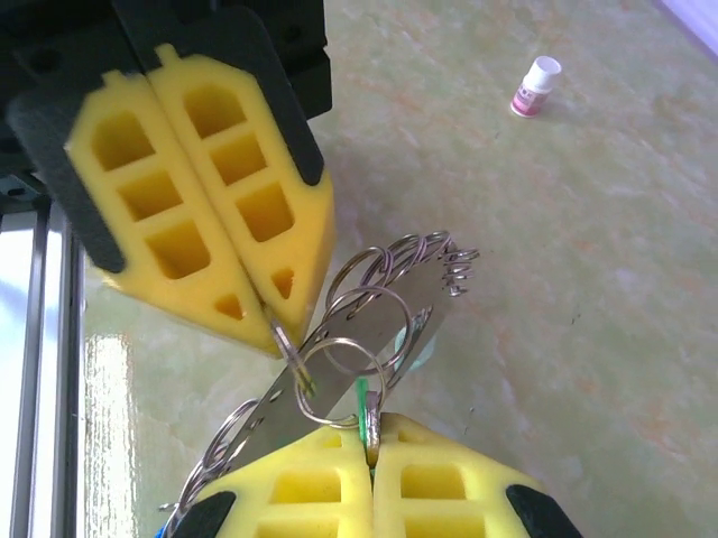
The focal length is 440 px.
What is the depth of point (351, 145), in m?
0.385
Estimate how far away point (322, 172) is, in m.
0.093
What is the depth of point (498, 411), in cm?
28.3
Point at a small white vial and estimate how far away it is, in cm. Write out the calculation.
Pixel: (532, 94)
Edge pixels: (522, 79), (548, 93)
Size in the image = √((548 - 522)² + (93 - 79)²) = 30 px
Physical size ≈ 2.7 cm
Distance = focal length × physical size / size in the image = 440 × 2.7 / 30 = 39.6 cm
